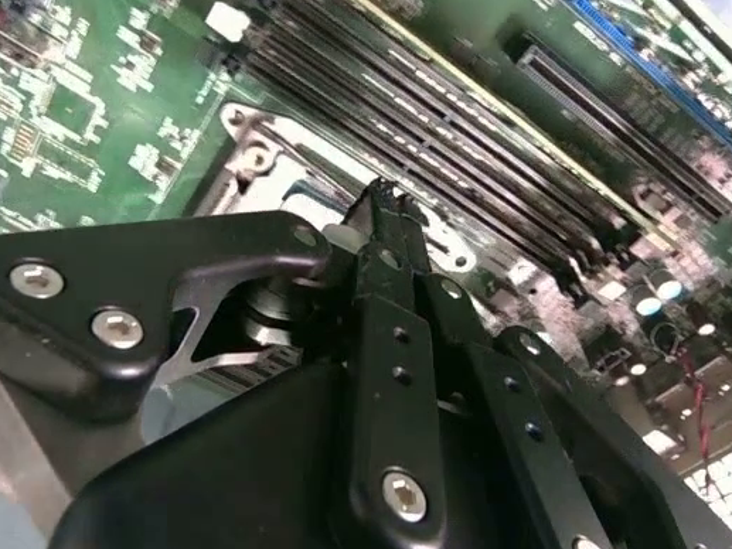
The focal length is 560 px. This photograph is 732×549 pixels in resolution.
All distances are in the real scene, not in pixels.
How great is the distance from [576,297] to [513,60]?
85 mm

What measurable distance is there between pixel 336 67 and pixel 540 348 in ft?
0.329

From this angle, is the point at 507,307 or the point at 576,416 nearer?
the point at 576,416

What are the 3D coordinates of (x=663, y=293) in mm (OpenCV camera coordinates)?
(107, 7, 206)

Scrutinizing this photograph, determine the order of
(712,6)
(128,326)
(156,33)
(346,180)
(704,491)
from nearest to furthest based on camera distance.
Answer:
1. (128,326)
2. (712,6)
3. (156,33)
4. (346,180)
5. (704,491)

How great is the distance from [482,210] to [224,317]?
11.2cm

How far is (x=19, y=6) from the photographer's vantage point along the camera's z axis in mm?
152

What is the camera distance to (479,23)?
0.159 meters

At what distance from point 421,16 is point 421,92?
0.022m

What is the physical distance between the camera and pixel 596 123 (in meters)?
0.167

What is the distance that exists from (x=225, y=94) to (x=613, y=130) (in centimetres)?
11.8

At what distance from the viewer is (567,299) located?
0.713 feet

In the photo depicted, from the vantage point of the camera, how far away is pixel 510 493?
0.075m

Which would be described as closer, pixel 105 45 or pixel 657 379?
pixel 105 45

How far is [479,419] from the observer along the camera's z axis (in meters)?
0.088

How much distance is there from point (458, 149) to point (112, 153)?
0.114 m

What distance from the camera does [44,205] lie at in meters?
0.195

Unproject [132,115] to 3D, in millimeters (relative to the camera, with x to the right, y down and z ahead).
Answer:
(-75, -51, 175)

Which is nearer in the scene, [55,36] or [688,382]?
[55,36]

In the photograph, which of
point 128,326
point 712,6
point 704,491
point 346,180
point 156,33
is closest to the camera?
point 128,326

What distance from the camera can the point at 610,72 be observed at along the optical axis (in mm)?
167

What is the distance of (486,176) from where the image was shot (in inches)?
7.28

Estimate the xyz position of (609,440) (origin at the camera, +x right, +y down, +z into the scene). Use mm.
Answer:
(42, 29, 99)
